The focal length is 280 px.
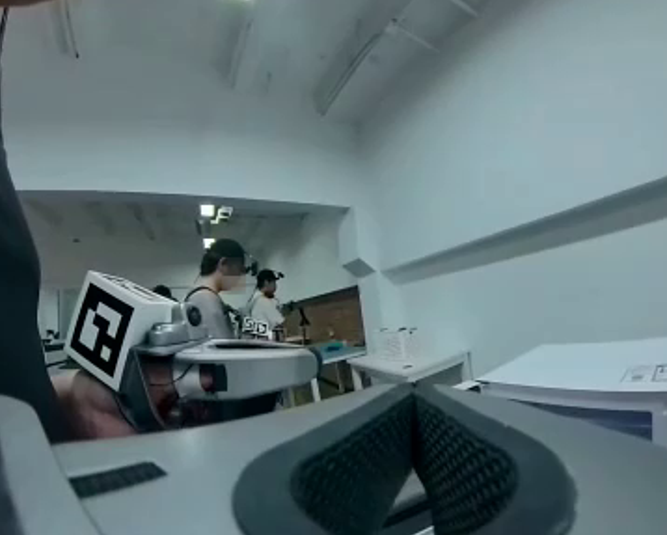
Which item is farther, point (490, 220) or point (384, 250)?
point (384, 250)

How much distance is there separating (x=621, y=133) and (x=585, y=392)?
1262mm

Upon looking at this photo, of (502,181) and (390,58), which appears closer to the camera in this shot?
(502,181)

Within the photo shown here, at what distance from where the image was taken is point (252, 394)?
19.3 cm

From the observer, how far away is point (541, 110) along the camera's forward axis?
108.4 centimetres

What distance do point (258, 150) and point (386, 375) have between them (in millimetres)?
2149

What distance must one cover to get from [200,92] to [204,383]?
2.902 metres

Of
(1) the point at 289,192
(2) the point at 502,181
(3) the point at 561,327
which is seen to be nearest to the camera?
(3) the point at 561,327

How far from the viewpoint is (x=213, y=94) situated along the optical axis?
2.358 metres

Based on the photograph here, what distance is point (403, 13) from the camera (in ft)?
4.905

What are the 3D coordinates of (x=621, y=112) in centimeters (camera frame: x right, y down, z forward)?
(121.3, -70.4, 70.5)

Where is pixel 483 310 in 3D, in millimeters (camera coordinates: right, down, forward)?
(1004, 309, 1721)

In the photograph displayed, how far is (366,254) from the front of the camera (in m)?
2.733

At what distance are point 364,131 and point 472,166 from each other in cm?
161.8

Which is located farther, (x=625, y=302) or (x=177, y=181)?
(x=177, y=181)

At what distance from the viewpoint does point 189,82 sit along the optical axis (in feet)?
7.426

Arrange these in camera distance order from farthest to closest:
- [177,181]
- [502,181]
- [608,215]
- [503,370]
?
1. [177,181]
2. [502,181]
3. [608,215]
4. [503,370]

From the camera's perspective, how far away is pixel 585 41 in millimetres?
771

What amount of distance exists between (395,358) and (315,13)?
107.37 inches

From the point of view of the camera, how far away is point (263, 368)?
0.648 feet

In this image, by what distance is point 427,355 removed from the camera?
1967 millimetres

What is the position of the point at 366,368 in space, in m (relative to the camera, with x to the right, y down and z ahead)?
(0.213, 0.732, 2.000)

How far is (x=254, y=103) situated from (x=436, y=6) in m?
1.805
